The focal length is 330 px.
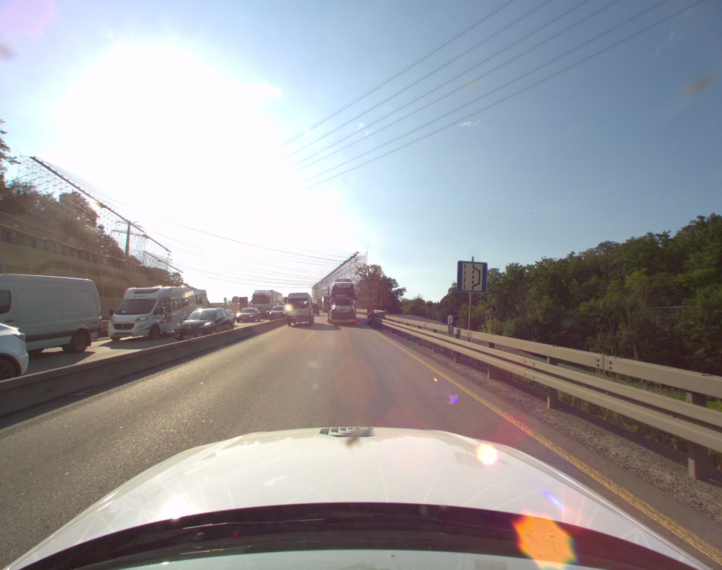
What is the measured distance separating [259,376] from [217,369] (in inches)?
62.4

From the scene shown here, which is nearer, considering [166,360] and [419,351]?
[166,360]

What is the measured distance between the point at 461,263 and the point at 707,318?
5829cm

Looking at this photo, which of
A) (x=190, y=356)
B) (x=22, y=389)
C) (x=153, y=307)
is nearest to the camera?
(x=22, y=389)

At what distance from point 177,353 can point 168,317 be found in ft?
28.3

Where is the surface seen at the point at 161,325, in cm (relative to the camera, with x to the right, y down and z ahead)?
(-1027, 202, 1627)

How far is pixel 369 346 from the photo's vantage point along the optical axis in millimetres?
12479

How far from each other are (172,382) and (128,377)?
4.47 feet

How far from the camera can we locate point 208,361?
9.35m

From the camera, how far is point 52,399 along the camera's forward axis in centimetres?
516

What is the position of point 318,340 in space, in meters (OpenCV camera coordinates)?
(-2.01, 2.49, 14.90)

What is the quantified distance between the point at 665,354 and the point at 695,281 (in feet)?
164

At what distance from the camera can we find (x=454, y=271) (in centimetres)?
914

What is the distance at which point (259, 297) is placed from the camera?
147 ft

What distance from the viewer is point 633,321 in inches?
2148

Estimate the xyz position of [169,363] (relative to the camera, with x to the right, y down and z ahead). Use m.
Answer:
(-5.43, 2.19, 8.91)

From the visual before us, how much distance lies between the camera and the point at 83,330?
1148 cm

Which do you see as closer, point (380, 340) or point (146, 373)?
point (146, 373)

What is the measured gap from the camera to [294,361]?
910 centimetres

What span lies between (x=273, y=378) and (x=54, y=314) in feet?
28.7

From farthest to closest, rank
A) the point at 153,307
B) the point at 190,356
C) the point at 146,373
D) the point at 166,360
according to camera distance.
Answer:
the point at 153,307
the point at 190,356
the point at 166,360
the point at 146,373

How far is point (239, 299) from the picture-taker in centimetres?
4803
